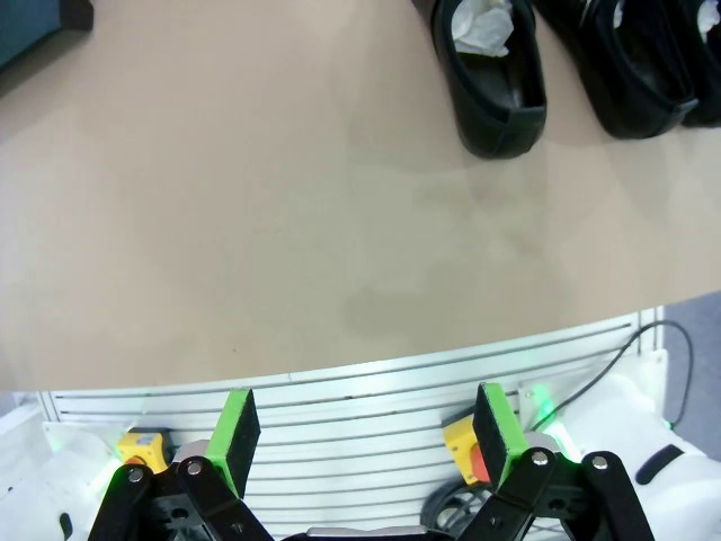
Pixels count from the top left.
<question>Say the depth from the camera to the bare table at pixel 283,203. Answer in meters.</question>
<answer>0.350 m</answer>
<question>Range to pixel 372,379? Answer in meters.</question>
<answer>0.512 m</answer>
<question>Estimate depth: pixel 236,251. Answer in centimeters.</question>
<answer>36.0 cm</answer>
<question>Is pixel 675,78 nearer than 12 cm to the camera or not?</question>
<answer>no</answer>
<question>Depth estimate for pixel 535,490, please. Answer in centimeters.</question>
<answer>7.9 cm</answer>
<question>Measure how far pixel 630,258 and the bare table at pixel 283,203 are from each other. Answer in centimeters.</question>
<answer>33.1 cm</answer>
